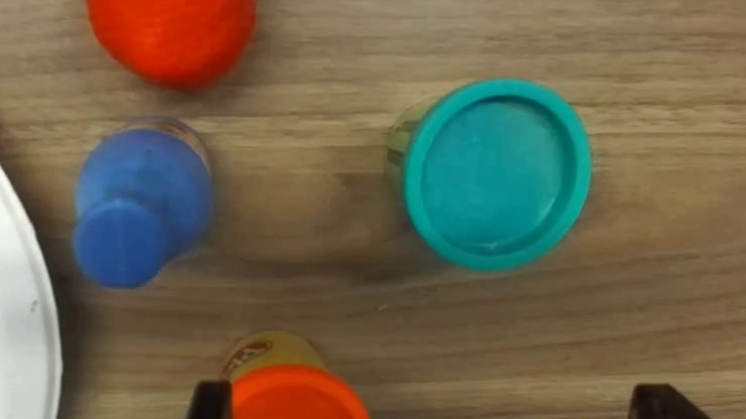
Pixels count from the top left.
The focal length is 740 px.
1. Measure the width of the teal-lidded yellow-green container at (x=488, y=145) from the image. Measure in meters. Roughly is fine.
0.05 meters.
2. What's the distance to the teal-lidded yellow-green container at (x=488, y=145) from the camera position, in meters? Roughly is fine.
0.20 meters.
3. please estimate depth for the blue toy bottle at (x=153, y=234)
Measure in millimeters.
134 millimeters.
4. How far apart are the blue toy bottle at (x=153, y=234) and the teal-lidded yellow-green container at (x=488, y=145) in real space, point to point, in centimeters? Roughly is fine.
11 centimeters.
